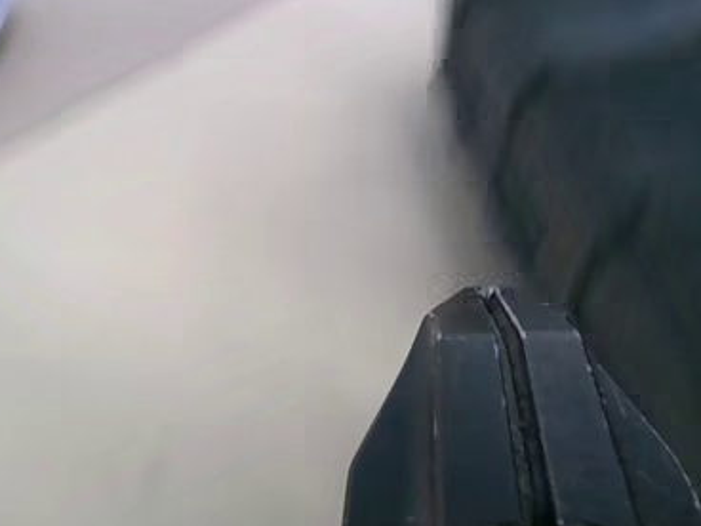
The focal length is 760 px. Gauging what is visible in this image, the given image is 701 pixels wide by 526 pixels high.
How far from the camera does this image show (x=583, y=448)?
0.062 metres

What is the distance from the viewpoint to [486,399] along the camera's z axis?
6.6 centimetres

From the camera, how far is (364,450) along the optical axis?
2.59 inches

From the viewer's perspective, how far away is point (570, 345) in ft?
0.240

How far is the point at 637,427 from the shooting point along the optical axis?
6.6 centimetres

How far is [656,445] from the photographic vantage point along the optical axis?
0.214ft
